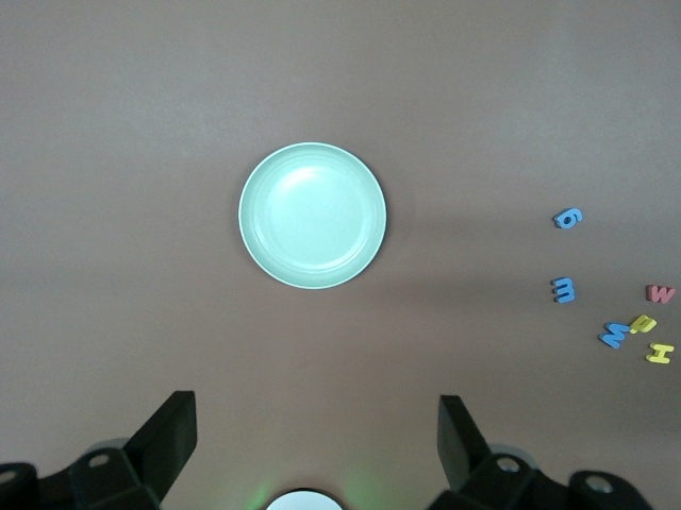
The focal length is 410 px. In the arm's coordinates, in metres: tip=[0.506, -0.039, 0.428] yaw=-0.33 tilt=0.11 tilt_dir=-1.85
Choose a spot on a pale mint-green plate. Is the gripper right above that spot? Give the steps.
Pale mint-green plate: at (313, 202)
Going straight down, the gripper lands at: (334, 242)
Offset right in the picture ≈ -0.028 m
Offset up in the picture ≈ 0.058 m
Picture right, in the arm's axes = (cos(yaw), sin(yaw)) = (cos(-0.33), sin(-0.33)) = (0.946, -0.324)
Picture up, in the arm's axes = (-sin(yaw), cos(yaw)) = (0.324, 0.946)
Move = offset right × picture right + offset up × picture up = -0.028 × (0.946, -0.324) + 0.058 × (0.324, 0.946) = (-0.008, 0.064) m
Goal = tip + move = (0.506, -0.039) + (-0.008, 0.064) = (0.498, 0.025) m
Distance to move = √((-0.008)² + 0.064²) = 0.064 m
Lined up (within 0.02 m)? 0.064 ≥ 0.02, so no
